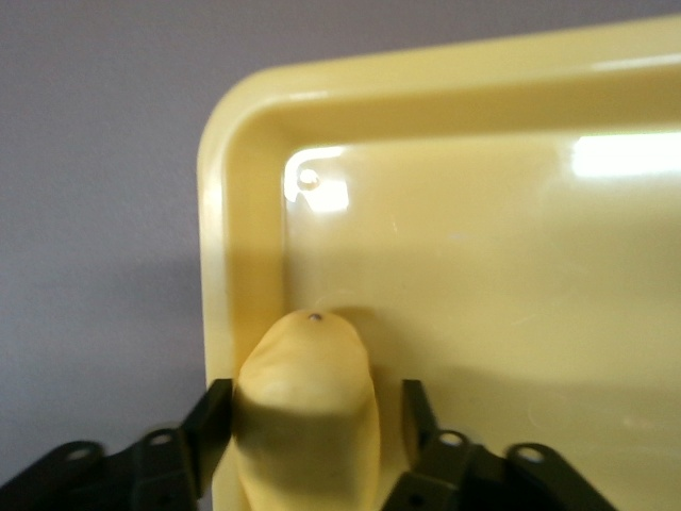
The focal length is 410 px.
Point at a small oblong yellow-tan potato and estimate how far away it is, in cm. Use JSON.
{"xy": [309, 410], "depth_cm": 13.6}
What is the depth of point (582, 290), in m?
0.157
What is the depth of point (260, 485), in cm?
14.3
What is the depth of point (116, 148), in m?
0.225
